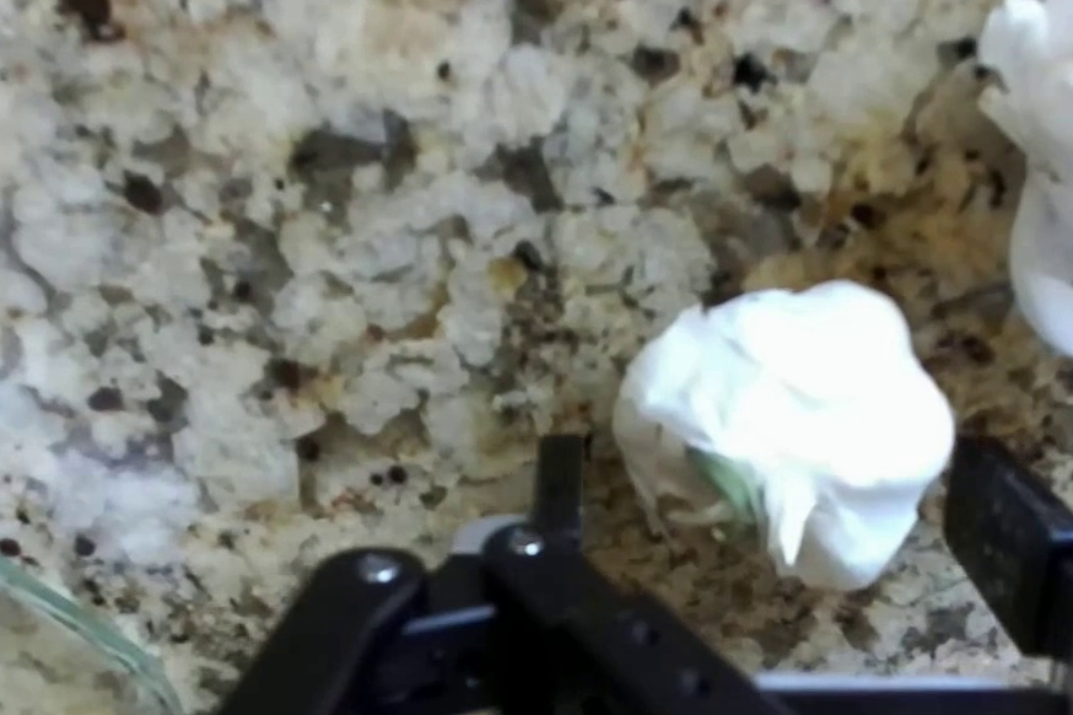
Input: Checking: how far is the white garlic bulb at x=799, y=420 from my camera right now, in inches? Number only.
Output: 5.0
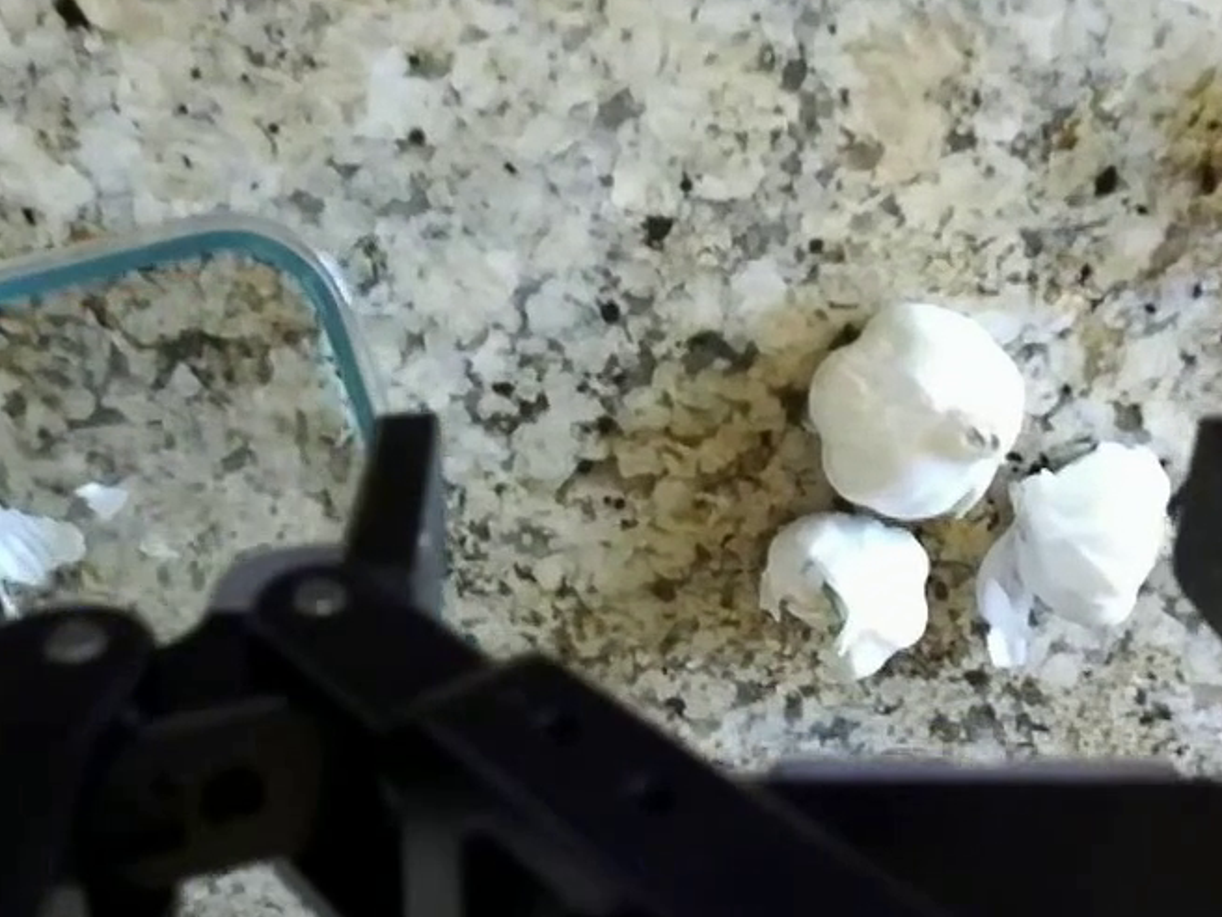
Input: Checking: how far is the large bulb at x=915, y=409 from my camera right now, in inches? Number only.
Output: 14.4
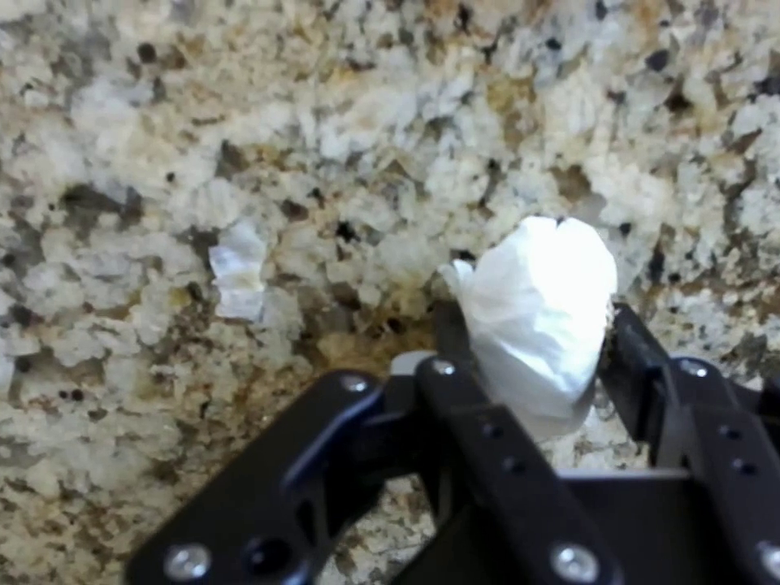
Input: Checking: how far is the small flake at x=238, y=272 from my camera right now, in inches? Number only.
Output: 6.6
